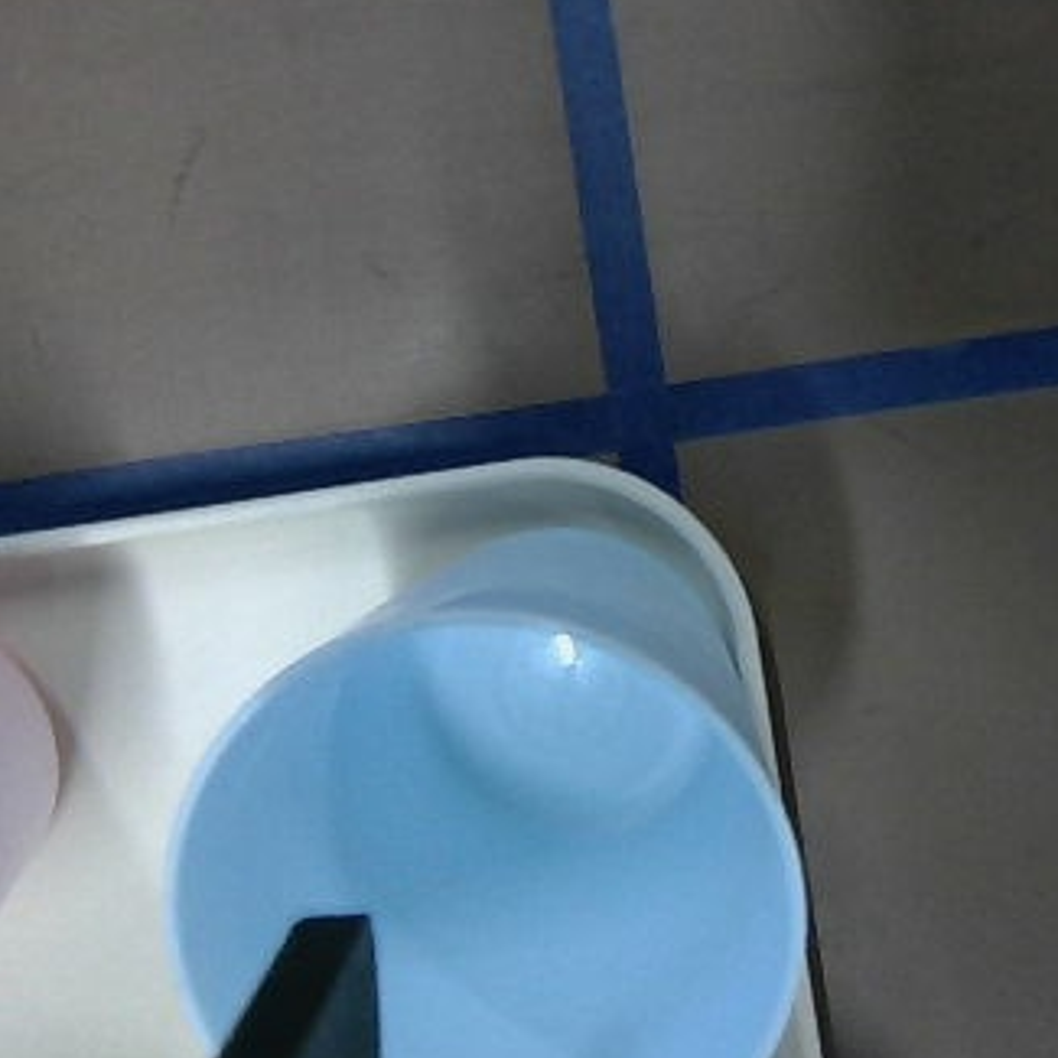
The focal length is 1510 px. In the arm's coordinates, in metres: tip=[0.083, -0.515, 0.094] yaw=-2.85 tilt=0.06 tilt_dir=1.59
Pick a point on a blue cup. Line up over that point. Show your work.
Blue cup: at (512, 769)
Spot straight below the gripper: (816, 649)
Gap right in the image ≈ -0.052 m
Gap up in the image ≈ -0.020 m
Image right, in the arm's axes = (cos(yaw), sin(yaw)) = (cos(-2.85), sin(-2.85)) = (-0.958, -0.287)
Image up, in the arm's axes = (-sin(yaw), cos(yaw)) = (0.287, -0.958)
Move = gap right · image right + gap up · image up = -0.052 · (-0.958, -0.287) + (-0.020) · (0.287, -0.958) = (0.044, 0.034) m
Goal = tip + move = (0.083, -0.515) + (0.044, 0.034) = (0.127, -0.481) m
Distance to move = √(0.044² + 0.034²) = 0.056 m
Lined up before the move (within 0.02 m)? 0.056 ≥ 0.02, so no
